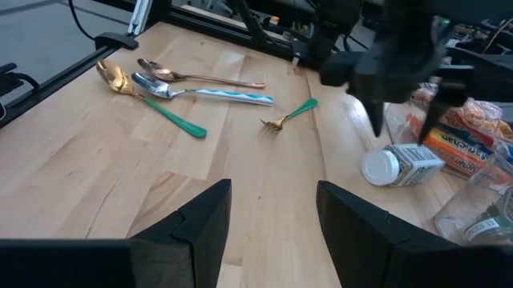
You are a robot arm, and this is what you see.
How far must the end effector move forward until its tips are level with the jar?
16.6 centimetres.
From the jaws, how far left or right is the jar?
15.2 centimetres right.
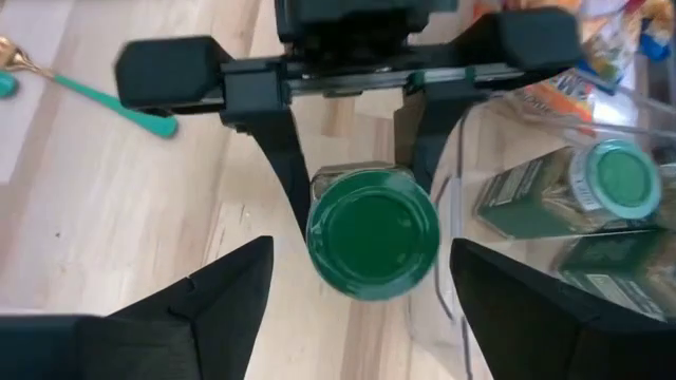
How far must the end effector move forward until its tips are level with the green lid?
0.9 centimetres.
